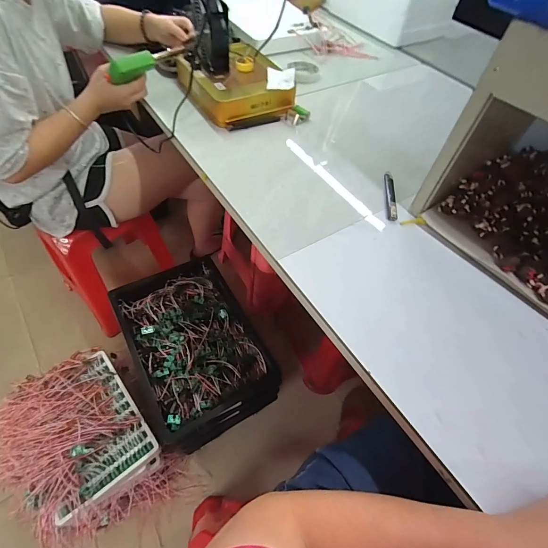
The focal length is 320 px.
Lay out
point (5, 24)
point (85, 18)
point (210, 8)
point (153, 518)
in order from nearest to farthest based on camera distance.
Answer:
point (5, 24)
point (210, 8)
point (85, 18)
point (153, 518)

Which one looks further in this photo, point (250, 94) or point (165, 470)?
point (165, 470)

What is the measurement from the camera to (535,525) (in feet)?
0.878

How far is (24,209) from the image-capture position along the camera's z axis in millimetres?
813

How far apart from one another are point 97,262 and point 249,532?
128.1 centimetres

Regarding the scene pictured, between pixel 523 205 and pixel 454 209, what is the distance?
0.098 meters

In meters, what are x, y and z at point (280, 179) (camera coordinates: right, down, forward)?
(0.013, -0.173, 0.588)

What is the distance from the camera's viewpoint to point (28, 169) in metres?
0.632

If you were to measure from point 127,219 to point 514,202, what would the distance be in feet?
2.862

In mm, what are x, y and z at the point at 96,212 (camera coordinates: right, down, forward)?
(-454, -158, 819)

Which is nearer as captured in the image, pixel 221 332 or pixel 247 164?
pixel 247 164

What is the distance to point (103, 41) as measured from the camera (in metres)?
0.808

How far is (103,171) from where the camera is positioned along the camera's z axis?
0.804m

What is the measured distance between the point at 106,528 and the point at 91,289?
653mm

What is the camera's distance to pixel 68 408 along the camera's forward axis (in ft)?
2.707

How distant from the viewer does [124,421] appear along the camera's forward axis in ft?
2.707

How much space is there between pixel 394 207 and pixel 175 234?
1.139 meters

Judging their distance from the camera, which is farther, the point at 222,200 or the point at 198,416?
the point at 198,416

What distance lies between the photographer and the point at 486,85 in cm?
37.8

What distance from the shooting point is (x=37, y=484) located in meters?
0.729

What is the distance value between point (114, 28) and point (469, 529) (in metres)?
1.132

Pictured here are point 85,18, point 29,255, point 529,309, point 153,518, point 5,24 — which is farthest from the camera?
point 29,255

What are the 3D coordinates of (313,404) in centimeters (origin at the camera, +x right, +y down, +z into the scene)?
(13.7, 44.9, 110.1)
